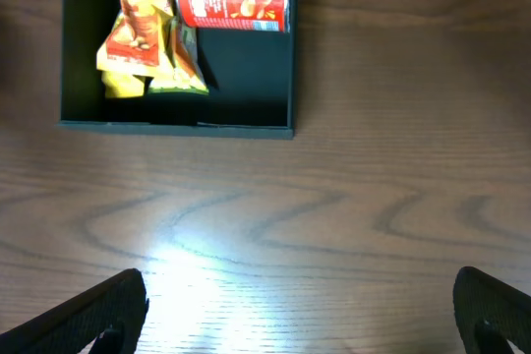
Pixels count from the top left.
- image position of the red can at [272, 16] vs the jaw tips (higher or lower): higher
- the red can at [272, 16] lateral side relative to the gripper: left
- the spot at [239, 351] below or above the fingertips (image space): below
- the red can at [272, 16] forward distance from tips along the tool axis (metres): 0.250
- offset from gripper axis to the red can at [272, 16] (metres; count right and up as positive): [-0.022, 0.083]
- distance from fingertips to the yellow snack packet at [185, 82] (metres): 0.273
